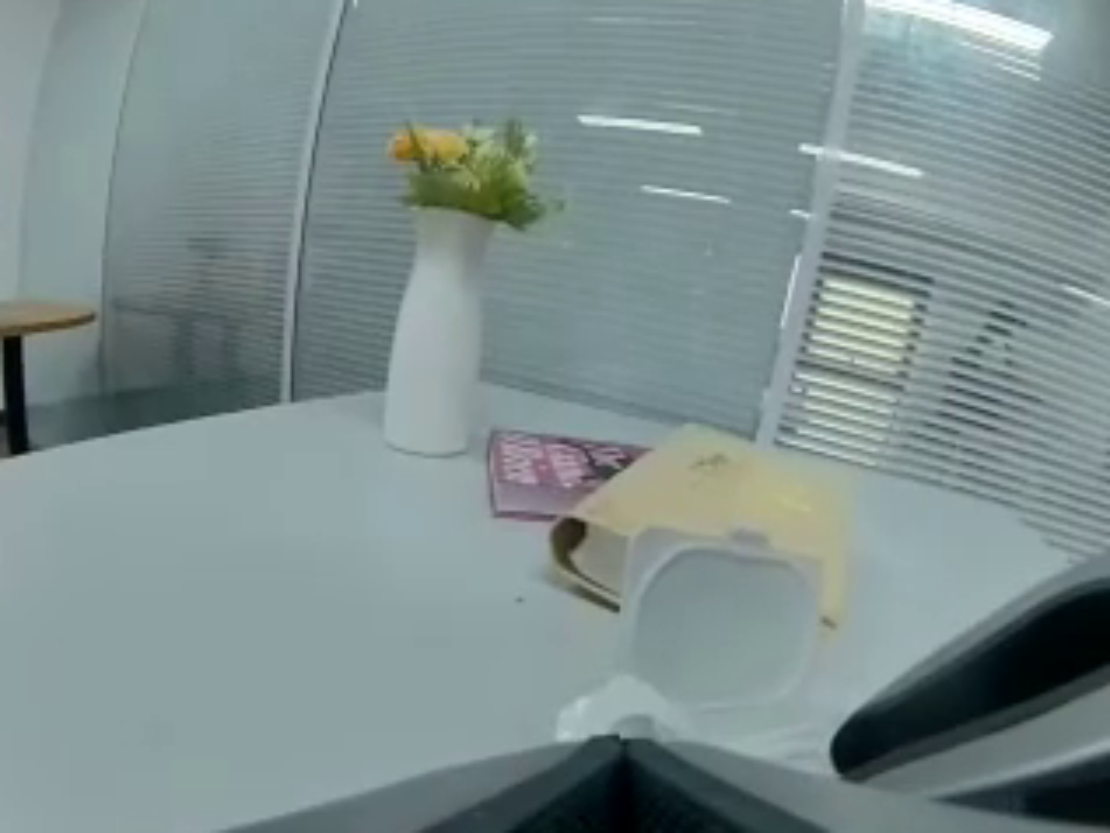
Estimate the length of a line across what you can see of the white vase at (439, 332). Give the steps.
True size: about 8.1 cm
Opposite edges: (397, 329), (481, 335)
Apparent size = sqrt((481 - 397)^2 + (335 - 329)^2) = 84 px
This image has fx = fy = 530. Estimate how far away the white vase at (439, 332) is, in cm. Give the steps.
Depth = focal length * true size / apparent size = 530 * 8.1 / 84 = 51.1 cm
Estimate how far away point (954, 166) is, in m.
0.702
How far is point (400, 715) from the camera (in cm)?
19.5
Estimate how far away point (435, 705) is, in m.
0.205
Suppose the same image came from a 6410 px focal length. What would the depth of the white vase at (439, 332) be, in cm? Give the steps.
Depth = focal length * true size / apparent size = 6410 * 8.1 / 84 = 618.1 cm
